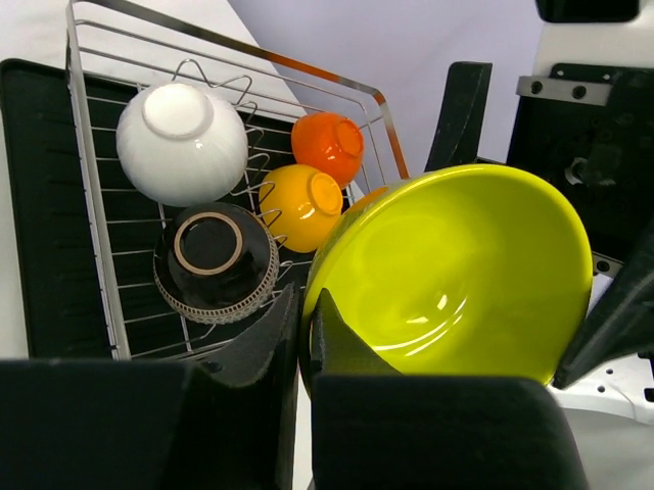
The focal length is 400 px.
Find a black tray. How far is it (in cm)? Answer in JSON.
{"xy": [64, 315], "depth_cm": 32.4}
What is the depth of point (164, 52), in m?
0.493
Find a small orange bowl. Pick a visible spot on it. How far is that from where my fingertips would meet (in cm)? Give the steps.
Where the fingertips would meet: pixel (309, 295), depth ~ 14.9 cm
Small orange bowl: pixel (325, 140), depth ~ 51.7 cm
Ahead = object depth - fingertip depth = 51.7 - 14.9 = 36.8 cm
Right of the fingertips ~ 0.6 cm
Down from the fingertips ~ -15.6 cm
Total distance = sqrt(ahead**2 + right**2 + down**2) = sqrt(36.8**2 + 0.6**2 + (-15.6)**2) = 40.0 cm
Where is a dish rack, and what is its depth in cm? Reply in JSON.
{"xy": [128, 48], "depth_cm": 46.1}
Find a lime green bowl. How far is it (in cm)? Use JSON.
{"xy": [460, 270], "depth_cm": 17.9}
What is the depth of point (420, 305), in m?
0.184
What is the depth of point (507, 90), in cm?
56.5
